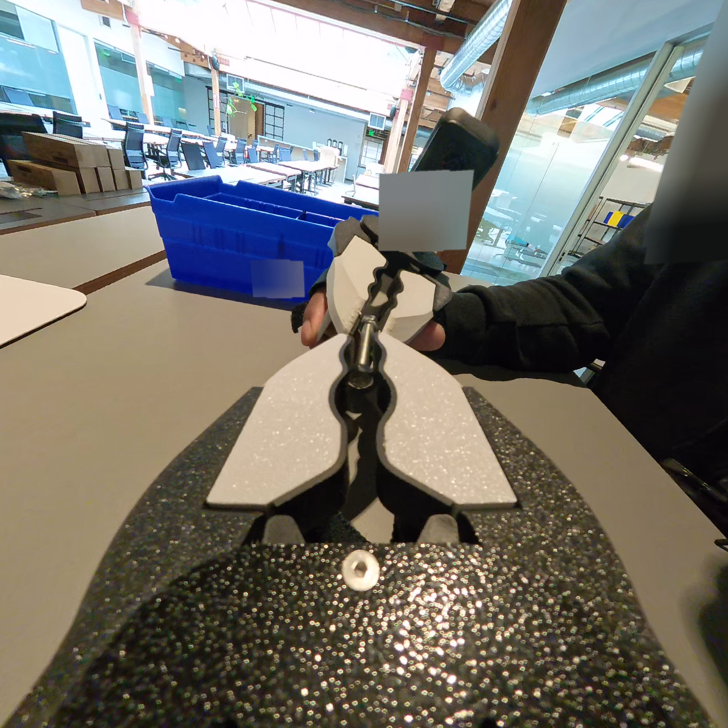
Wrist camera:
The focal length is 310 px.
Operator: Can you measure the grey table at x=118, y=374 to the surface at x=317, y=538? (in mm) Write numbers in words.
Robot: one hundred ninety-seven millimetres
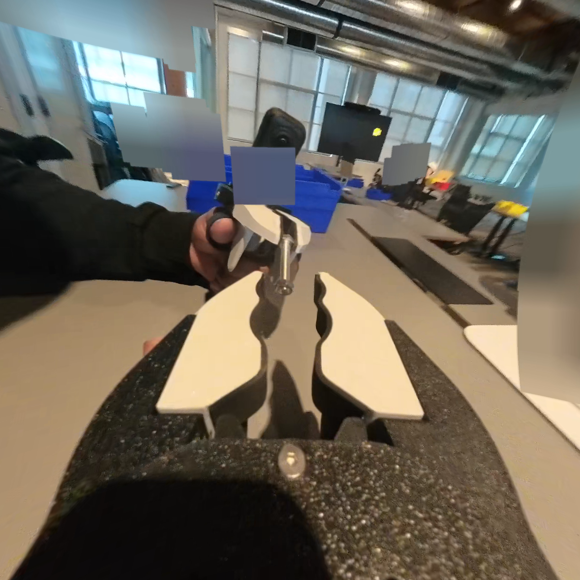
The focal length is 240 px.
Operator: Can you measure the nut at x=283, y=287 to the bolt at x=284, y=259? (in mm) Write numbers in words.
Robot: twenty-two millimetres
